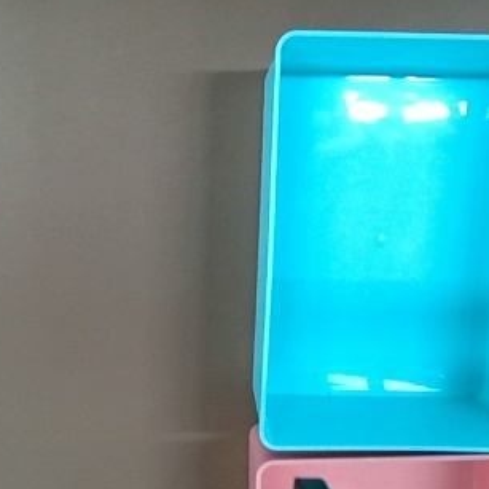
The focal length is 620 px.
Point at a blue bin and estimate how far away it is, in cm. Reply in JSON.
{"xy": [429, 156], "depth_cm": 55.2}
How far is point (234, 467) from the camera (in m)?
0.593
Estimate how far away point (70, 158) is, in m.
0.552
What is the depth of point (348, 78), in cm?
54.3
